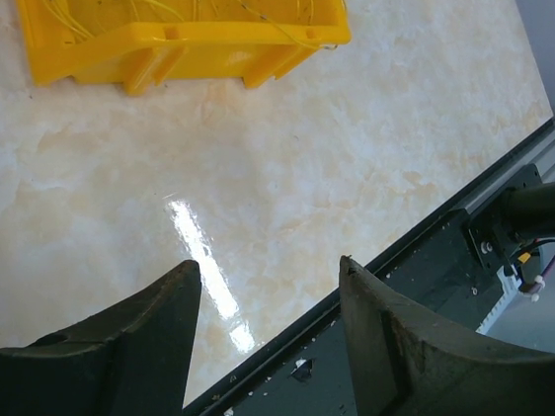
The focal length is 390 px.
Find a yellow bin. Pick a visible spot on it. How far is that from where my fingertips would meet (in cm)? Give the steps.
Where the fingertips would meet: pixel (268, 268), depth: about 14.9 cm
Yellow bin: pixel (136, 35), depth: about 17.2 cm
Forward = object depth - fingertip depth = 17.2 - 14.9 = 2.3 cm
Right of the fingertips: about -5.9 cm
Down from the fingertips: about -10.2 cm
Straight-line distance = sqrt(forward^2 + right^2 + down^2) = sqrt(2.3^2 + (-5.9)^2 + (-10.2)^2) = 12.0 cm
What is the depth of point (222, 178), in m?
0.273
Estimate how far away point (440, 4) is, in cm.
45.8
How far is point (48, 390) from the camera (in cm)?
5.1
